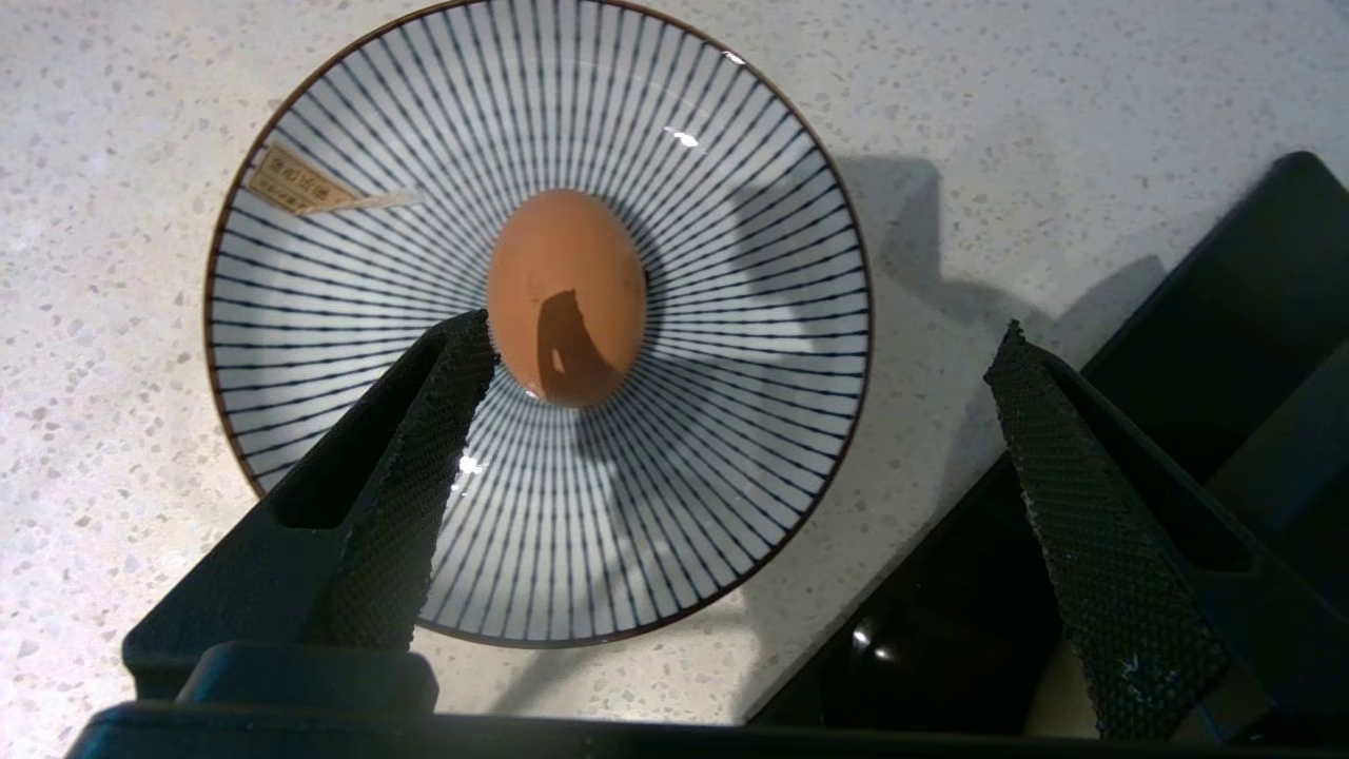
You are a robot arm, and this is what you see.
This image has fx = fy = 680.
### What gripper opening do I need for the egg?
Looks like 4.0 cm.

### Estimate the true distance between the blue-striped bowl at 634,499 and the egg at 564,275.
Around 7.8 cm.

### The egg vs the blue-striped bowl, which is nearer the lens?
The egg is closer to the camera.

